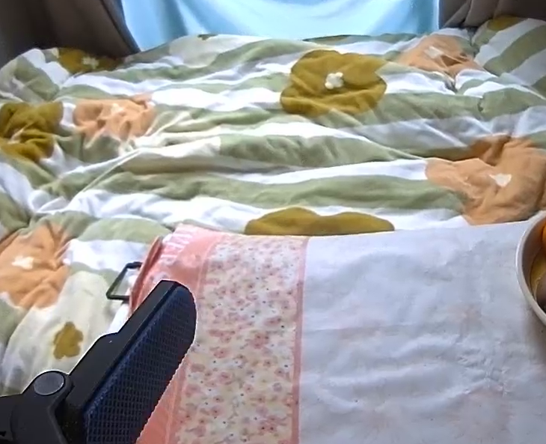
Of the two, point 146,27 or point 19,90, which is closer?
point 19,90

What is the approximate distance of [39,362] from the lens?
0.68 metres

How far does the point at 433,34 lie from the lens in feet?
3.96

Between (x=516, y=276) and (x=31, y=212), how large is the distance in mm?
967

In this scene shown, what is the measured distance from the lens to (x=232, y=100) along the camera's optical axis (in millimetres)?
1096

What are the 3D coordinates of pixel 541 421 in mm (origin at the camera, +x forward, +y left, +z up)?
(304, -204, -174)

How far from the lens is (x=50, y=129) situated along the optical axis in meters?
1.06

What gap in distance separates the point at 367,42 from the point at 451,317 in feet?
3.52

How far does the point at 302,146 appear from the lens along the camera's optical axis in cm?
92.6

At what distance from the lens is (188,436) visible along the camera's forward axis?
0.37 metres

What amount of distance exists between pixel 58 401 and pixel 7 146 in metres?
1.13

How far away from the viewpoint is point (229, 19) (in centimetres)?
152.7

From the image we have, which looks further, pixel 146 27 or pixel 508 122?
pixel 146 27

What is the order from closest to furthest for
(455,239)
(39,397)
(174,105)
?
(39,397) → (455,239) → (174,105)

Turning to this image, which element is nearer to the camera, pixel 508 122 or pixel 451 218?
pixel 451 218

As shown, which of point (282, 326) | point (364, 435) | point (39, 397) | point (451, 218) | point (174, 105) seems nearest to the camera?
point (39, 397)

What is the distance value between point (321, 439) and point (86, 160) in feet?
2.98

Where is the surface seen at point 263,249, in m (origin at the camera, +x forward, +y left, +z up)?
(0.517, 0.011, -0.031)

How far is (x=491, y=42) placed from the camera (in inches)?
43.77

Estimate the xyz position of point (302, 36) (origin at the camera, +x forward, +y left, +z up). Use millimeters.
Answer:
(1520, -86, 645)

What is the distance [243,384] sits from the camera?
15.62 inches

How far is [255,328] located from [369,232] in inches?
14.18

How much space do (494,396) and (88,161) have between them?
0.99 meters
